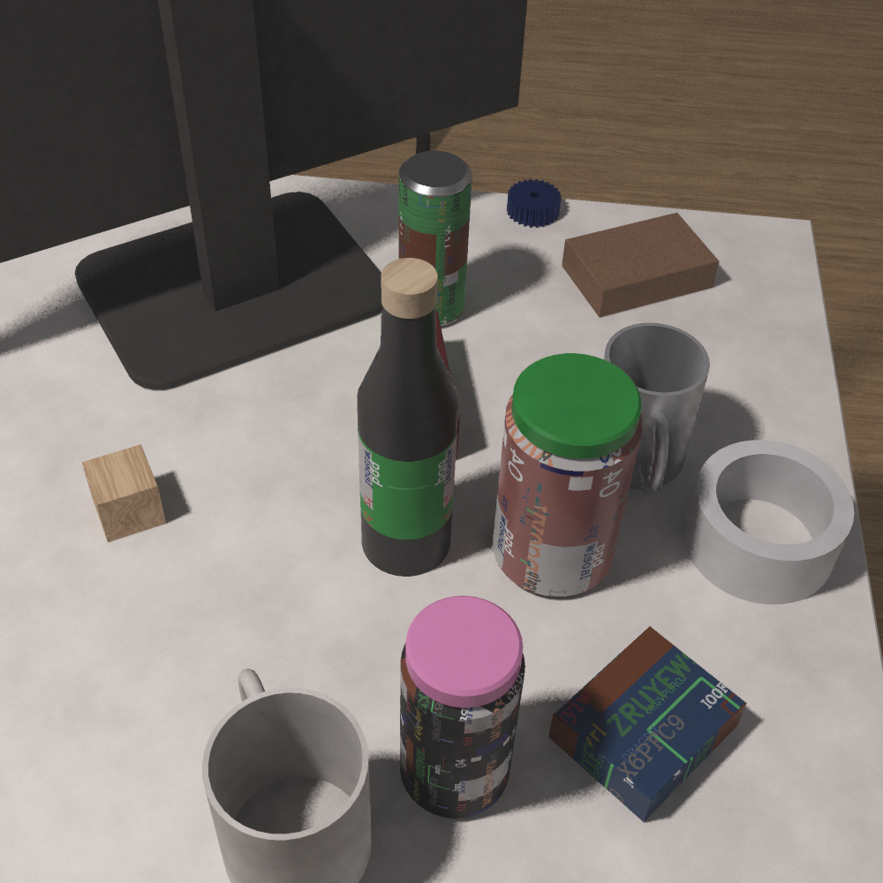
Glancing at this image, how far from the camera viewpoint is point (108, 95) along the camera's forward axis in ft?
2.629

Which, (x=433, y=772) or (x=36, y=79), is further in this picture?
(x=36, y=79)

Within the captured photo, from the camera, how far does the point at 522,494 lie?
0.718m

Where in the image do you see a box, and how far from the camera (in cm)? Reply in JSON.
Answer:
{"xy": [646, 722], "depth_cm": 69.1}

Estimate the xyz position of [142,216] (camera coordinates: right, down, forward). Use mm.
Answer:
(-219, -165, 880)

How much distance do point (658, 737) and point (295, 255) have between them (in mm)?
506

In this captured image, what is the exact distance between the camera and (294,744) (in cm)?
66.1

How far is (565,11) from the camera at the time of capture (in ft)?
9.223

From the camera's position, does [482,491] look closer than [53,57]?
No

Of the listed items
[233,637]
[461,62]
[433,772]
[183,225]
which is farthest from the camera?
[183,225]

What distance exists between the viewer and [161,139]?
84.5cm

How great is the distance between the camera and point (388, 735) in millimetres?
713

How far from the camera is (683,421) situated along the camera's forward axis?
0.802m

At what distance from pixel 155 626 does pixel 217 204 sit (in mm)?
312

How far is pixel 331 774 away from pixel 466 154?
1.900 metres

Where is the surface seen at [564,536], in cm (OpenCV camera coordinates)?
(7.5, 5.8, 72.8)

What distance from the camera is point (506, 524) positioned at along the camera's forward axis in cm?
75.3

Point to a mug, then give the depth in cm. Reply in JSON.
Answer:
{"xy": [661, 412], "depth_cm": 78.2}

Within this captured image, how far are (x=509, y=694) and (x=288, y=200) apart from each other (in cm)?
57.8
